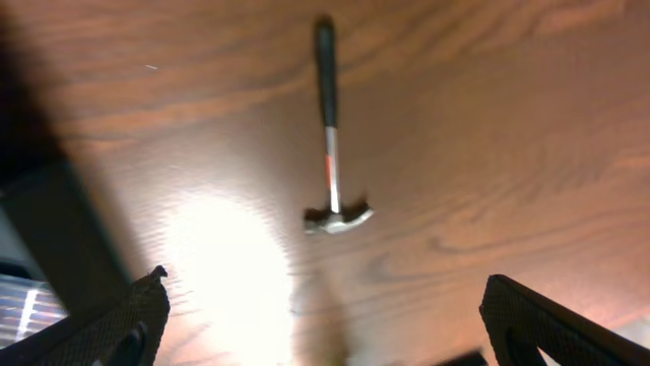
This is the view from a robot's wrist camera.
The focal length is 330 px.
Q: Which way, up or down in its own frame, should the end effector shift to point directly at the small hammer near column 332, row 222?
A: down
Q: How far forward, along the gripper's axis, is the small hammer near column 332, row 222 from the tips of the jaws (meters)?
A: 0.208
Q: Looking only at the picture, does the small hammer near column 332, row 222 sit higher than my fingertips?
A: yes
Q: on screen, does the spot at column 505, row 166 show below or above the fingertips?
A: above
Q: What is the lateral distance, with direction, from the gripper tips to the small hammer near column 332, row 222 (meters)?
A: 0.009 right
